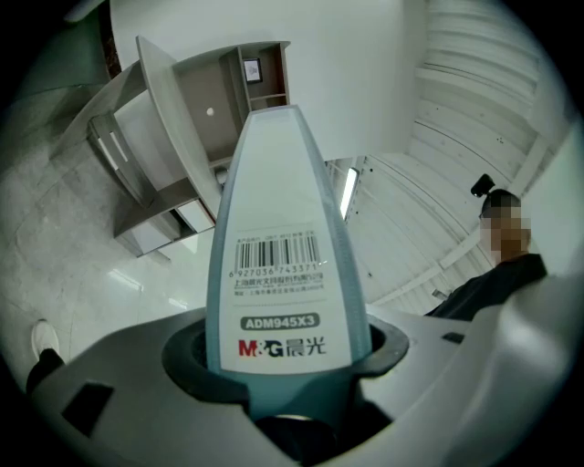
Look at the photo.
**If I drew a straight line from the surface at column 233, row 117 to the white barcode sticker near column 276, row 265, how long would it be, in centimeters?**
Between the surface at column 233, row 117 and the white barcode sticker near column 276, row 265, the distance is 103.3 centimeters.

**Of the surface at column 374, row 197 and the white barcode sticker near column 276, row 265, which one is farther from the camera?**
Between the white barcode sticker near column 276, row 265 and the surface at column 374, row 197, the one lying at greater depth is the surface at column 374, row 197.

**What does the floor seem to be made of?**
Polished, light grey tiles

**If you stretched a string from the surface at column 290, row 254 straight to the surface at column 198, row 175, how long would it be, in centimeters?**
Straight-line distance, the surface at column 290, row 254 to the surface at column 198, row 175: 75.4 centimeters.

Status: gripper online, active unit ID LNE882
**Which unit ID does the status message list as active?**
The active unit ID is LNE882.

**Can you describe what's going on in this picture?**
A gripper holds a pale, tapered item with a teal edge, printed with a barcode and Chinese text, close to a fisheye camera. Behind it are an open cabinet with shelves, a shiny tiled floor and a white ribbed ceiling. A person in a dark top and dark headwear stands at the right, with their face blurred out.

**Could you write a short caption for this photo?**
A gripper holds up a barcoded item in a white room with a cabinet and a person nearby.

